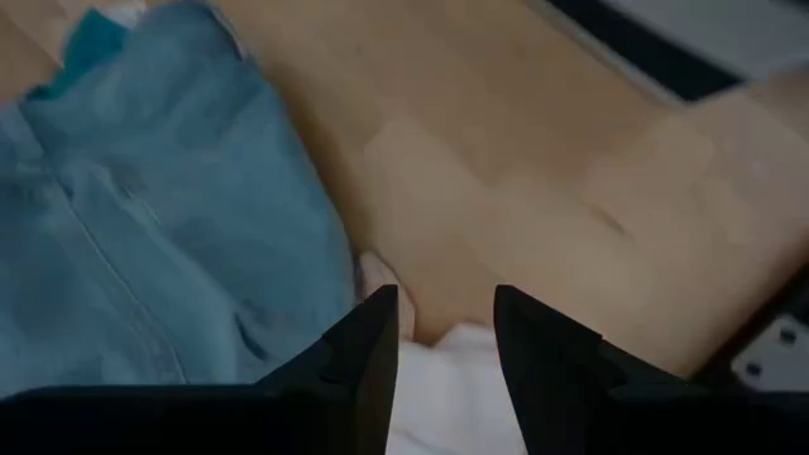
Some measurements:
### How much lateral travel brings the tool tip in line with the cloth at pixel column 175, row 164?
left: 7.1 inches

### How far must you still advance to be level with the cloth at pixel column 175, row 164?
approx. 8.0 inches

